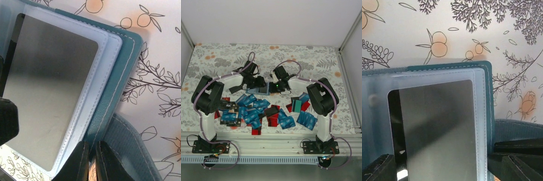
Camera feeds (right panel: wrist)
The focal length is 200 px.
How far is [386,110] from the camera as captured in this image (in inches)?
3.75

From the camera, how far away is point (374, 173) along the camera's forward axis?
7.2 cm

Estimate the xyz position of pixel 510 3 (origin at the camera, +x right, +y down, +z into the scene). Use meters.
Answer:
(0.042, -0.063, 0.147)

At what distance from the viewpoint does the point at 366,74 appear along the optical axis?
99 mm

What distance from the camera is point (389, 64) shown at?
0.344ft

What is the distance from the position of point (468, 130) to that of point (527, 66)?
0.251 feet

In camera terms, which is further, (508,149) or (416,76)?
(508,149)

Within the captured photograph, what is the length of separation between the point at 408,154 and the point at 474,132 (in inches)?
1.77

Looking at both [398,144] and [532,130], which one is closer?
[398,144]

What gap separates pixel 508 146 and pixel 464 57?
67 millimetres

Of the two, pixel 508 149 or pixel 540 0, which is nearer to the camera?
pixel 508 149

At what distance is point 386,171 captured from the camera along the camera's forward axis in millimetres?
78

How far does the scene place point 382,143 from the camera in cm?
9.7

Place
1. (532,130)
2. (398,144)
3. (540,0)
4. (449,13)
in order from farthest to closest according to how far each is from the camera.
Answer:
(540,0), (532,130), (449,13), (398,144)

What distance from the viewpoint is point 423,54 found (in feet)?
0.376

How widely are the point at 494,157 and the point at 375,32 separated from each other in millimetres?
106

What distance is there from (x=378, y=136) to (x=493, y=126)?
0.258 feet

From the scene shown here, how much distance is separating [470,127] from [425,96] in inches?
1.51

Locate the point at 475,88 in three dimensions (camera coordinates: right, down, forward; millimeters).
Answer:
(14, -1, 125)

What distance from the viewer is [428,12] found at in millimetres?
114

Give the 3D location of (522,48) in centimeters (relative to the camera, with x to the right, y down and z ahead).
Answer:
(5.5, -3.3, 15.8)

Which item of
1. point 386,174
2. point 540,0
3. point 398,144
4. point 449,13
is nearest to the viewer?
point 386,174

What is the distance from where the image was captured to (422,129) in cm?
10.6
